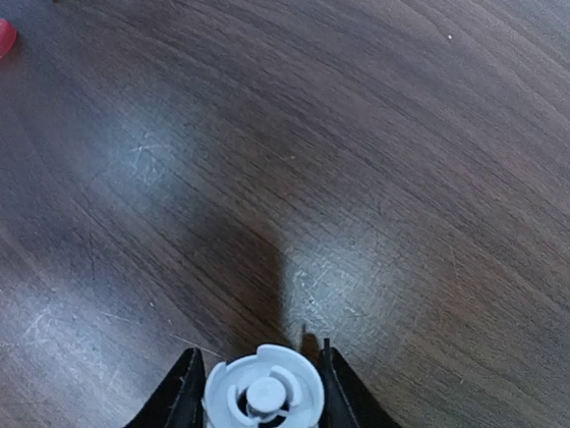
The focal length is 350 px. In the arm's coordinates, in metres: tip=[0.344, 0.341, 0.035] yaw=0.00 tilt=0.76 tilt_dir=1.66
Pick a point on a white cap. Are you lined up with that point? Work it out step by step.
White cap: pixel (265, 393)
Where the gripper would land if lowered straight down: (260, 366)
Gap right in the picture ≈ 0.003 m
Gap up in the picture ≈ -0.006 m
Picture right, in the arm's axes = (cos(yaw), sin(yaw)) = (cos(0.00), sin(0.00)) = (1.000, 0.000)
Picture up, in the arm's axes = (-sin(yaw), cos(yaw)) = (0.000, 1.000)
Move = gap right × picture right + gap up × picture up = 0.003 × (1.000, 0.000) + (-0.006) × (0.000, 1.000) = (0.003, -0.006) m
Target = tip + move = (0.344, 0.341) + (0.003, -0.006) = (0.347, 0.335) m
Length of the move = √(0.003² + (-0.006)²) = 0.007 m
Lined up (within 0.02 m)? 0.007 < 0.02, so yes
